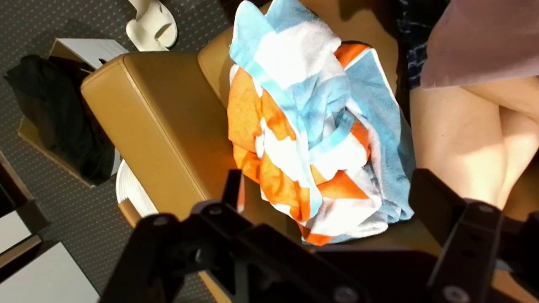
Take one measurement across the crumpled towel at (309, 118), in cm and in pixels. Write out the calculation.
Real size ≈ 33.2 cm
Edge pixels: (228, 132), (398, 104)
Apparent size = sqrt((398 - 228)^2 + (132 - 104)^2) = 172 px
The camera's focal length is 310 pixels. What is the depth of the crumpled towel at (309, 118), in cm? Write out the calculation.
Depth = focal length * real size / apparent size = 310 * 33.2 / 172 = 59.8 cm
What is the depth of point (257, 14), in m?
0.58
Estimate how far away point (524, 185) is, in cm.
53.2
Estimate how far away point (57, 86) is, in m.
0.95
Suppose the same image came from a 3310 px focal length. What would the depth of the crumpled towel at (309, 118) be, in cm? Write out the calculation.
Depth = focal length * real size / apparent size = 3310 * 33.2 / 172 = 638.9 cm
